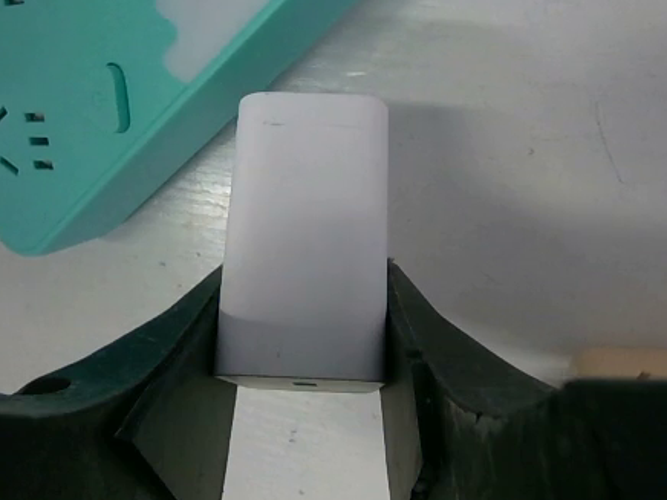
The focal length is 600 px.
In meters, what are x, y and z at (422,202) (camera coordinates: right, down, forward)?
(0.025, -0.013, 0.169)

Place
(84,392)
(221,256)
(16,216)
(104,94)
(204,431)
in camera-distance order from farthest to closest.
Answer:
1. (221,256)
2. (16,216)
3. (104,94)
4. (204,431)
5. (84,392)

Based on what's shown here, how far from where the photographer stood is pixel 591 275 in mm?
164

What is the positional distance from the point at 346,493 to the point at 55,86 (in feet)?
0.507

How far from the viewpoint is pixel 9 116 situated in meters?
0.156

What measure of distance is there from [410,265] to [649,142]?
0.231 feet

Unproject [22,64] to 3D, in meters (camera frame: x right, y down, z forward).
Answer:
(-0.079, -0.047, 0.148)

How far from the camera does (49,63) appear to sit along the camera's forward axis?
144mm

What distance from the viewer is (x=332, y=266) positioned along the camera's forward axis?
0.109 m

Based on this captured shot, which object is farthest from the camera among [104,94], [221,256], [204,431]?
[221,256]

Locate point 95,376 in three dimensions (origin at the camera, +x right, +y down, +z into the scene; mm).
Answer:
(-32, 17, 81)

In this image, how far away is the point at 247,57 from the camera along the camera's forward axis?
0.126 meters

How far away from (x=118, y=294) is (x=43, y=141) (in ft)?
0.215

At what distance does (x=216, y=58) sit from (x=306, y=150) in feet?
0.099

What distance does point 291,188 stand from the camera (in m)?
0.113

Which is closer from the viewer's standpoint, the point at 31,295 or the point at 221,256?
the point at 221,256

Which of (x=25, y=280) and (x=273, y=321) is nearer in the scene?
(x=273, y=321)

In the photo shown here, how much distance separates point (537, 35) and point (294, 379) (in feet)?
0.341

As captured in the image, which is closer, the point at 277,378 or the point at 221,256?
the point at 277,378

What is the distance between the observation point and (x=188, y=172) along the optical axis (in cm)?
18.3

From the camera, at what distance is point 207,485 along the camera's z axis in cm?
10.9

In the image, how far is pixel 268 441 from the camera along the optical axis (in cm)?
20.8

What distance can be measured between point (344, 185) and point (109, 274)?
0.121 meters
